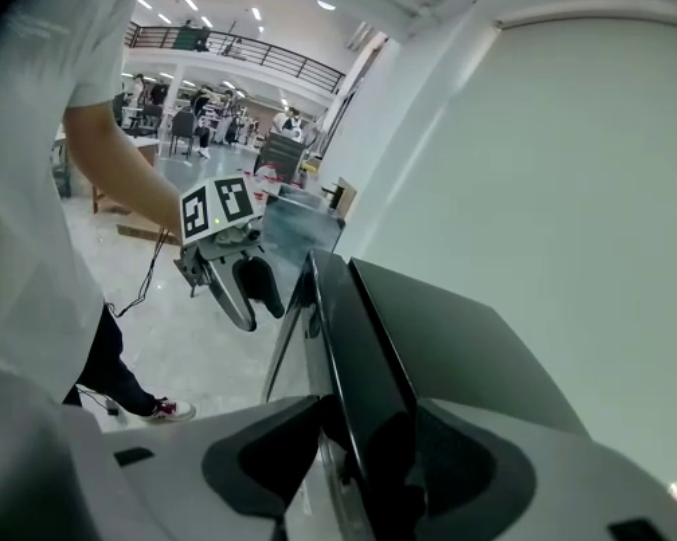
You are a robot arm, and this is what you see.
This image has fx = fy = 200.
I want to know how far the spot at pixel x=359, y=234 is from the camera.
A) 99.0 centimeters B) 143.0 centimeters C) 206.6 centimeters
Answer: B
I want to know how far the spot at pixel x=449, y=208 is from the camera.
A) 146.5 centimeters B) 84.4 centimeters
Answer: B
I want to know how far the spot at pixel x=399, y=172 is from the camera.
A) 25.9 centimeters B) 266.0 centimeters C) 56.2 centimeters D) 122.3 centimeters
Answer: D
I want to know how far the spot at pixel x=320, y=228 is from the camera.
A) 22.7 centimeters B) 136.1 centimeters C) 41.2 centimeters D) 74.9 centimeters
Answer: B
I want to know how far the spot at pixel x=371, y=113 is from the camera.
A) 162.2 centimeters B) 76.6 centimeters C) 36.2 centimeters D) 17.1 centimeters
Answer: A
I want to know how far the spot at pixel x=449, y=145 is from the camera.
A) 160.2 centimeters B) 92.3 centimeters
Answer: B
